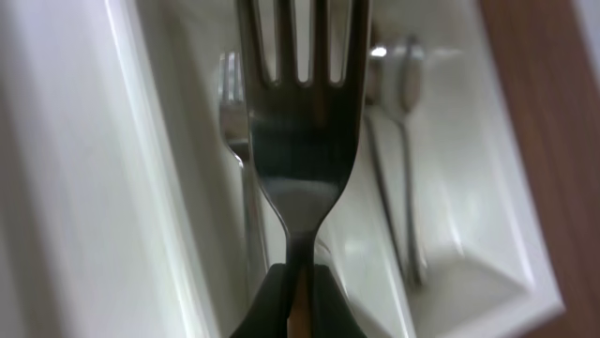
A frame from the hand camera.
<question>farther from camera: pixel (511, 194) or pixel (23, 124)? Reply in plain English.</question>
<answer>That's pixel (511, 194).</answer>
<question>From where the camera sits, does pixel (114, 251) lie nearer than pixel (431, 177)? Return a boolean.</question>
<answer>true</answer>
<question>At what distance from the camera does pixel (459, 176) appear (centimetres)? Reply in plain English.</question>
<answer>Looks like 22.4 centimeters.</answer>
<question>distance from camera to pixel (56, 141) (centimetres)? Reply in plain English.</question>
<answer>The camera is 17.0 centimeters from pixel (56, 141).</answer>
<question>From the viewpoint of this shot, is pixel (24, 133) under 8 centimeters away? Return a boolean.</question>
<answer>false</answer>
